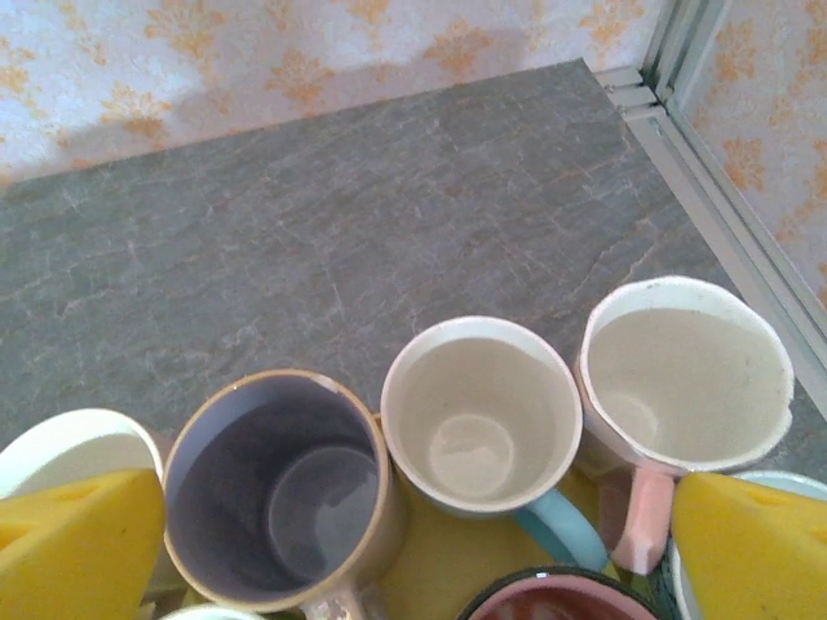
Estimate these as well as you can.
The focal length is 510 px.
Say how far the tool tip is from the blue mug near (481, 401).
Around 0.199 meters.
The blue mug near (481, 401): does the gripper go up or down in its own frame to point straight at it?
Down.
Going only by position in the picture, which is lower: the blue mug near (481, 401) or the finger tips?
The finger tips.
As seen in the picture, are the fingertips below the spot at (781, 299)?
Yes.
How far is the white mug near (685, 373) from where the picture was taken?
Around 0.243 meters.
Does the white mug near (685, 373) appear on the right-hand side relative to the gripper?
Yes.
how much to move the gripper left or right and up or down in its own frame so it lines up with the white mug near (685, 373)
0.129 meters right, 0.063 meters down.
